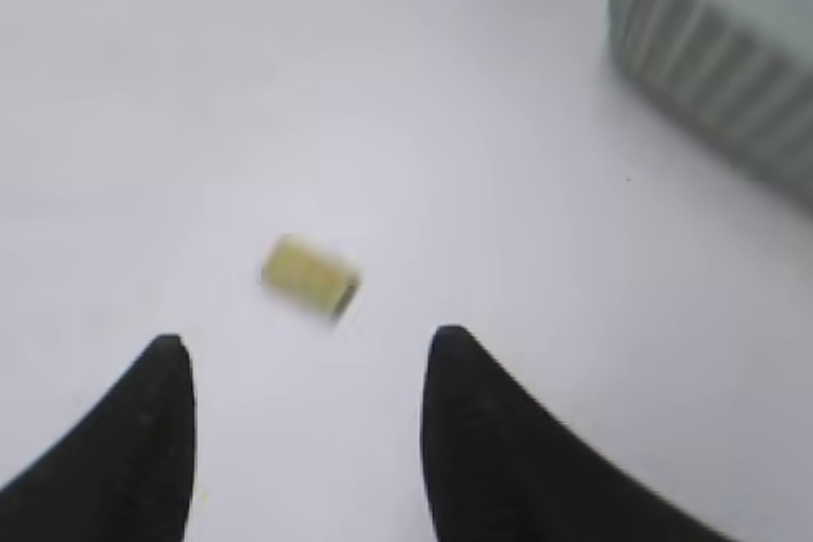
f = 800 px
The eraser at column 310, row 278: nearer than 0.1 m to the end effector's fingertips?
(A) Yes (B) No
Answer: (B) No
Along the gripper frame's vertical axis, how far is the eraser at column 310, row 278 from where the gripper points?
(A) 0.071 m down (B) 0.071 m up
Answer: (A) 0.071 m down
